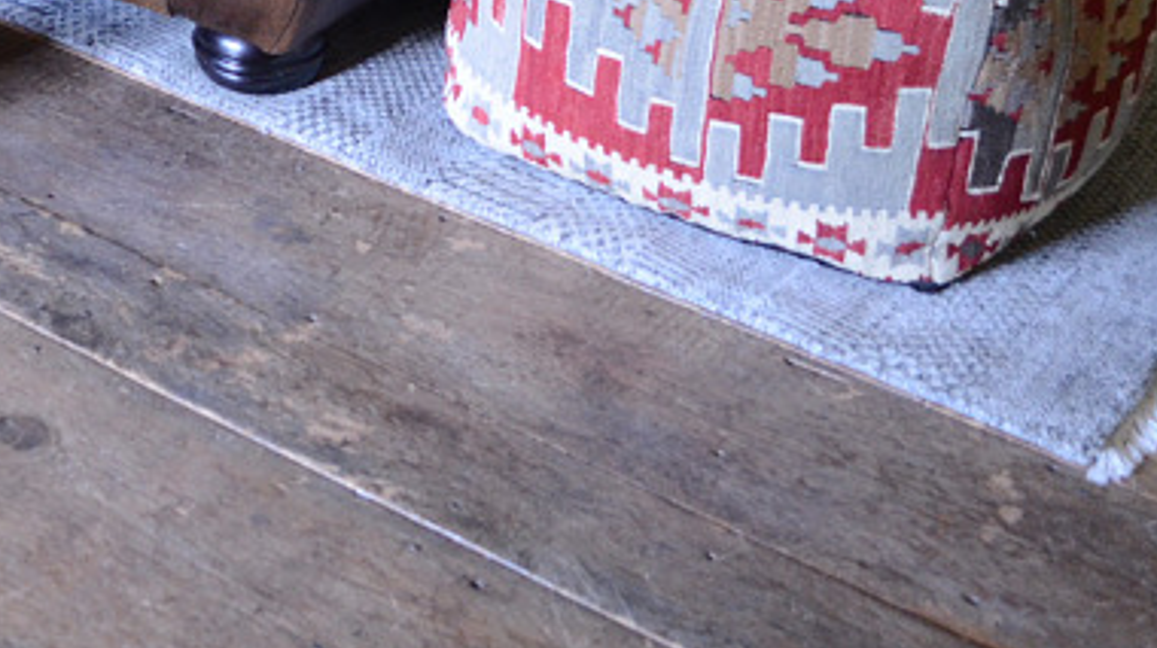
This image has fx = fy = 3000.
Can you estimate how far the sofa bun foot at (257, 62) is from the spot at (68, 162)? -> About 0.19 m.
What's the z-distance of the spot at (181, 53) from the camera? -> I'd say 2.60 m.
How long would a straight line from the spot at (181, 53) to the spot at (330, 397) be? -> I get 0.50 m.
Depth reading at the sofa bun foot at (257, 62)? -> Roughly 2.52 m.
